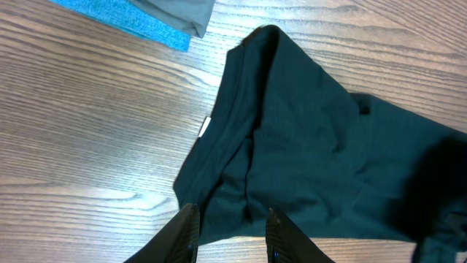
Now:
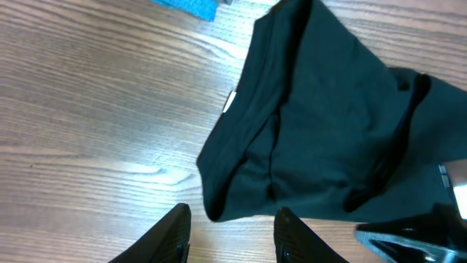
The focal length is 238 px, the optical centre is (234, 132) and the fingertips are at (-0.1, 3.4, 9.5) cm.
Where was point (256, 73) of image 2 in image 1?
[229, 99]
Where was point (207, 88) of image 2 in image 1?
[182, 113]
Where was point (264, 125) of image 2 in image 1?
[239, 149]
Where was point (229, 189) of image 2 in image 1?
[206, 211]
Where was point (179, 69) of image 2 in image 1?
[154, 96]
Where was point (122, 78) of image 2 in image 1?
[96, 105]
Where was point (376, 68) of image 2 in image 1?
[340, 93]
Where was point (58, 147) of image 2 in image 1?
[26, 176]
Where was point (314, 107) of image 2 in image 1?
[285, 131]
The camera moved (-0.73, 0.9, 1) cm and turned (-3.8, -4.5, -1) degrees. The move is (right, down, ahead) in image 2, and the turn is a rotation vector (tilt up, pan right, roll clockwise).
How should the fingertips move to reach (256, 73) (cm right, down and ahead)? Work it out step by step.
Same point in image 1: (229, 99)
Lens distortion: small
With the camera's turn undone = (229, 99) rotated by (3.8, 4.5, 1) degrees = (248, 83)
Shift in y = 83 - 73 = 10 px
Pixels from centre = 83 - 132 = -49 px
Depth = (focal length * move down - pixels from centre * move ahead) / shift = (238 * 0.9 - (-49) * 1) / 10 = (214.2 - (-49)) / 10 = 263.2 / 10 = 26.3 cm
Right of the camera = (x - centre x) * depth / focal length = (256 - 234) * 26.3 / 238 = 2.4 cm
Down from the camera = (y - centre y) * depth / focal length = (73 - 132) * 26.3 / 238 = -6.5 cm
Offset = (right, down, depth) - fingertips = (2.4, -6.5, 26.3) - (-0.1, 3.4, 9.5) = (2.5, -9.9, 16.8) cm
Between the fingers? no
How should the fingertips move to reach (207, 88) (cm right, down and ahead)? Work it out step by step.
Same point in image 1: (182, 113)
Lens distortion: small
With the camera's turn undone = (182, 113) rotated by (3.8, 4.5, 1) degrees = (201, 97)
Shift in y = 97 - 88 = 9 px, too small to triangulate
Depth ≈ 26.0 cm
Right of the camera = (x - centre x) * depth / focal length = (207 - 234) * 26.0 / 238 = -2.9 cm
Down from the camera = (y - centre y) * depth / focal length = (88 - 132) * 26.0 / 238 = -4.8 cm
Offset = (right, down, depth) - fingertips = (-2.9, -4.8, 26.0) - (-0.1, 3.4, 9.5) = (-2.8, -8.2, 16.5) cm
Between the fingers? no
